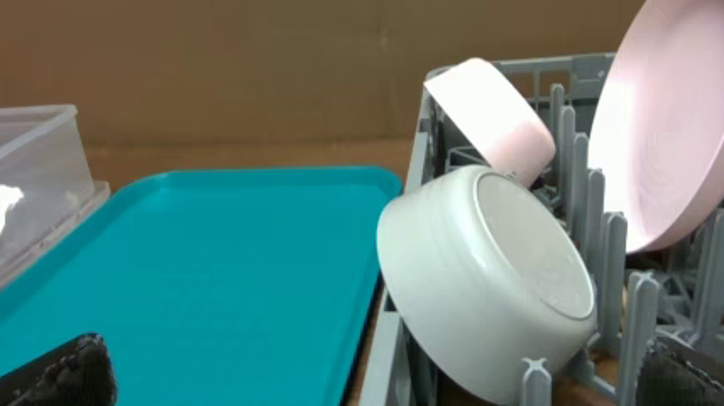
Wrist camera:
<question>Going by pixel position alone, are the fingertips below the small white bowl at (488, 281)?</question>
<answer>yes</answer>
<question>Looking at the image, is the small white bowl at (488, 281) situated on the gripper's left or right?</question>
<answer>right</answer>
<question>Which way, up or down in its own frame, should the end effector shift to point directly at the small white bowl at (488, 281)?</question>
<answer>down</answer>
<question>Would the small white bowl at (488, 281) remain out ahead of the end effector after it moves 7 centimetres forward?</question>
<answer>yes</answer>
